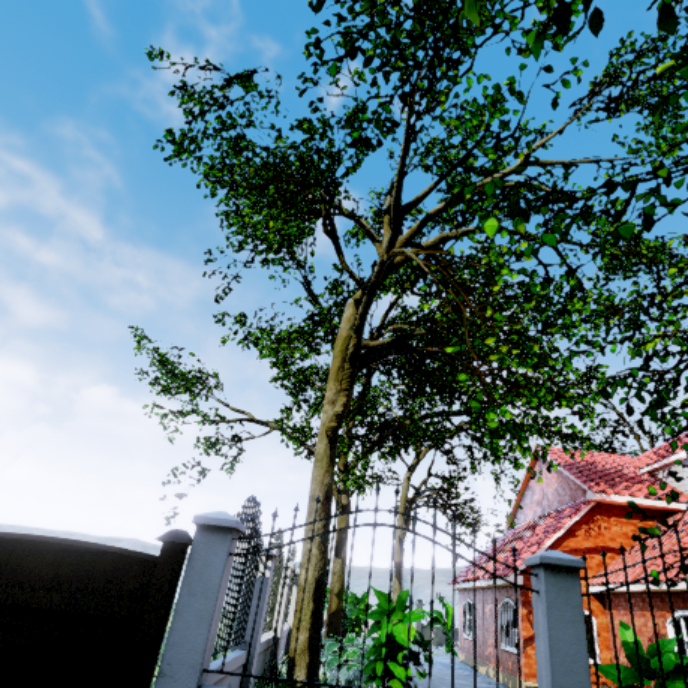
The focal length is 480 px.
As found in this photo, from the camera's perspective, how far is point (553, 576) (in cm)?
452

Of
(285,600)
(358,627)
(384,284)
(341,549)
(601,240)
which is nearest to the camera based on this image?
(601,240)

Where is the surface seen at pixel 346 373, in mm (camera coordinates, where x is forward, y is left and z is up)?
(10872, -106, -637)

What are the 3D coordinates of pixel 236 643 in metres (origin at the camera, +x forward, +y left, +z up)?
(6.57, 1.38, -3.89)

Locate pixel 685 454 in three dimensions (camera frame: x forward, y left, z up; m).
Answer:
(18.48, -13.58, -4.34)

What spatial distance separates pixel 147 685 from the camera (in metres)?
4.31

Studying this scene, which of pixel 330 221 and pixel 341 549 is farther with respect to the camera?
pixel 341 549

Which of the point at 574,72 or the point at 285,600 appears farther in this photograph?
the point at 285,600

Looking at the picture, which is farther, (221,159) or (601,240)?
(221,159)

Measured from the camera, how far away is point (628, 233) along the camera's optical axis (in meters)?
1.46

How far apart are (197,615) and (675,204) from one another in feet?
15.6

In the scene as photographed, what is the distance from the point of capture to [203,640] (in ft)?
14.4

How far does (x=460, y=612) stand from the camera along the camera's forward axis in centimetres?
2474

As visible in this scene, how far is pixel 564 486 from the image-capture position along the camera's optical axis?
20819mm

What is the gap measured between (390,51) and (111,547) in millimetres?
5908

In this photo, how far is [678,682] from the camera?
577 cm

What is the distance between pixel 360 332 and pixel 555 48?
6620 millimetres

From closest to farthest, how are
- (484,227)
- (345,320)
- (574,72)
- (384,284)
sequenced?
(484,227) < (574,72) < (345,320) < (384,284)

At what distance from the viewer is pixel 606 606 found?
53.8 ft

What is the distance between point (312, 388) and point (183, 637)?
1879 centimetres

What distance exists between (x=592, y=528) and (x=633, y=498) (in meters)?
1.87

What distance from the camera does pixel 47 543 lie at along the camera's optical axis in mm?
4799

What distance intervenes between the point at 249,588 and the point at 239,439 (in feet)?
40.5
